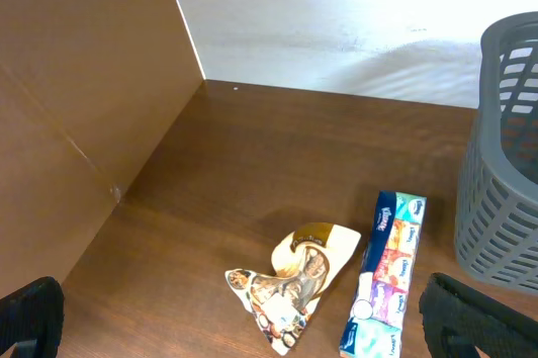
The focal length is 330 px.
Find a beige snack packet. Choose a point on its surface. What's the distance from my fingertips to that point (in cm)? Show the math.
Where the fingertips would meet: pixel (254, 295), depth ≈ 9.5 cm
Beige snack packet: pixel (311, 254), depth ≈ 52.1 cm
Ahead = object depth − fingertip depth = 52.1 − 9.5 = 42.6 cm
Right of the fingertips ≈ 8.7 cm
Down from the fingertips ≈ 8.6 cm
Straight-line distance = √(ahead² + right² + down²) = √(42.6² + 8.7² + 8.6²) = 44.3 cm
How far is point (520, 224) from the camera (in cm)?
33.7
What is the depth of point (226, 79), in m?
0.905
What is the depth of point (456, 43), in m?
0.604
